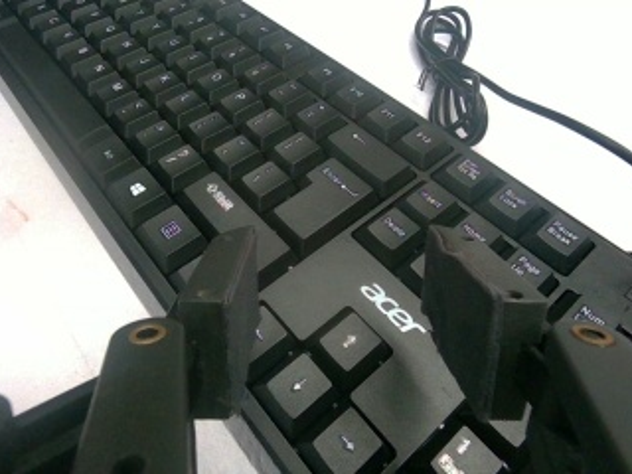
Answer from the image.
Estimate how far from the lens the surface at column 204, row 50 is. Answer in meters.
Roughly 0.208 m.
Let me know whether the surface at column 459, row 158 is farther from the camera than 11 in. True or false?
false
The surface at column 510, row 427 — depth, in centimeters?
Looks like 11.1 cm.
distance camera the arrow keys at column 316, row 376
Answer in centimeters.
The camera is 11.7 cm from the arrow keys at column 316, row 376.
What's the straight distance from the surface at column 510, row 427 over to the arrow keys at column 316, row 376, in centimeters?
The distance is about 5.1 cm.
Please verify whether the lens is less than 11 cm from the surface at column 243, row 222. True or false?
false
